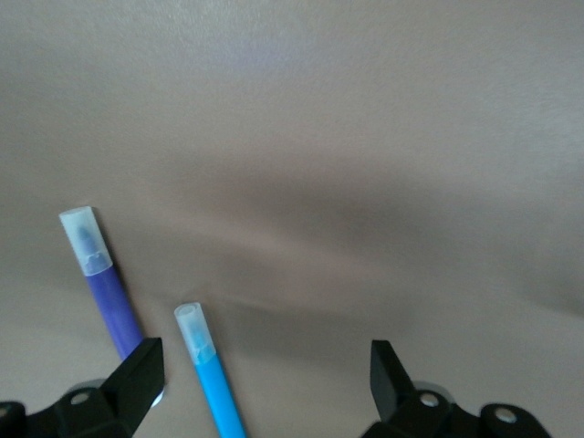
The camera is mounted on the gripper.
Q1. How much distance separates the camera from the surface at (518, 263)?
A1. 20.3 centimeters

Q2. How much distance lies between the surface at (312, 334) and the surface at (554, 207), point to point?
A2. 15.5 centimeters

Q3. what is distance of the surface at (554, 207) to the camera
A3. 19.2 centimeters

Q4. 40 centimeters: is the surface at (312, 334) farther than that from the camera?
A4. No

